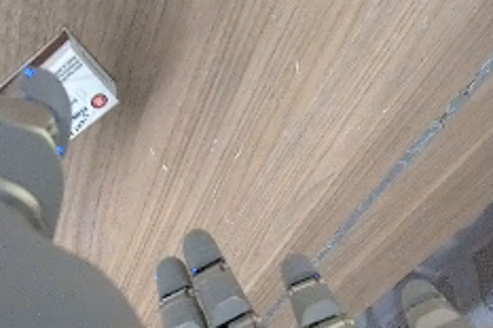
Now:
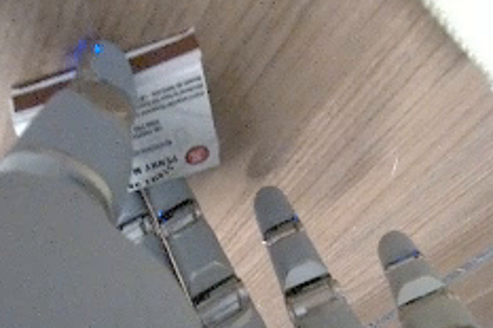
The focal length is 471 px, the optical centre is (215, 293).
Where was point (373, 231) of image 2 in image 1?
[302, 133]
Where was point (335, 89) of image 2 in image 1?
[224, 12]
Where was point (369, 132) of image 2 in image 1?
[264, 42]
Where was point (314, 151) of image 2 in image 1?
[225, 66]
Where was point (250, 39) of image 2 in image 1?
out of view
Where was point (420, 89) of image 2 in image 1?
[291, 0]
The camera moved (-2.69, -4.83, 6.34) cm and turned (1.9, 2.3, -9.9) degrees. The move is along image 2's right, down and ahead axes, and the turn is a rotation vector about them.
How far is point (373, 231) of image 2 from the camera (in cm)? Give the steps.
In image 1: (302, 133)
Lens distortion: small, but non-square pixels can throw off triangulation
Estimated depth ~ 26.9 cm
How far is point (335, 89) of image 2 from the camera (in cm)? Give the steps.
In image 1: (224, 12)
Lens distortion: small, but non-square pixels can throw off triangulation
Estimated depth ~ 16.7 cm
